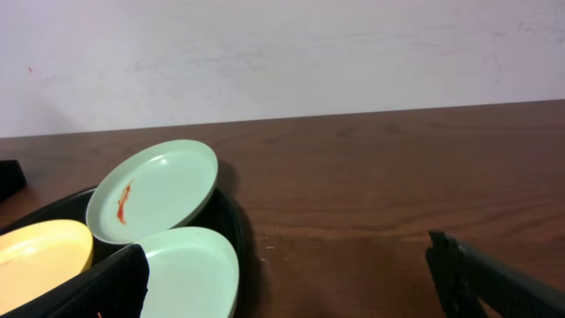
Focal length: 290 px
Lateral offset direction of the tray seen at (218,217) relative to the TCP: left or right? Left
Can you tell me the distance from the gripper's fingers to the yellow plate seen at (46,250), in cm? Approximately 39.4cm
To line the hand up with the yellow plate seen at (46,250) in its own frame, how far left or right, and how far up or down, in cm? Left 29.0cm; down 17.9cm
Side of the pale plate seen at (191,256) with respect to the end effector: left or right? Left
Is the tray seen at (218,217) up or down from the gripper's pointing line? Down
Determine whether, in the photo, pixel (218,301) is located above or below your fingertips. Below
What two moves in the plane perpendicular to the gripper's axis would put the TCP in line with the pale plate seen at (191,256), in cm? Left 9.6cm; down 15.1cm
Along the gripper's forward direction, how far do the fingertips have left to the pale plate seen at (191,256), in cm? Approximately 16.1cm
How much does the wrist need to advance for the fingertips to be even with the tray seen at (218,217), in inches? Approximately 8.5in
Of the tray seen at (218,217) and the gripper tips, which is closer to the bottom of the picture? The gripper tips
